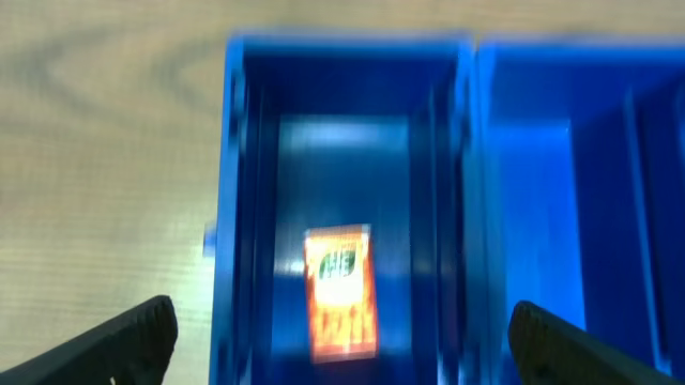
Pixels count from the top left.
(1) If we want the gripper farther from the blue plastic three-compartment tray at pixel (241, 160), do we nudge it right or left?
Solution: right
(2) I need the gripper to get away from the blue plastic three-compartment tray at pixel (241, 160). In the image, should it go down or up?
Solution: down
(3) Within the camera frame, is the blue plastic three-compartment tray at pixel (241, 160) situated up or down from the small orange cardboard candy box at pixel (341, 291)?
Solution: up
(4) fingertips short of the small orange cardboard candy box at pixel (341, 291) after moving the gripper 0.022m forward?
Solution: yes
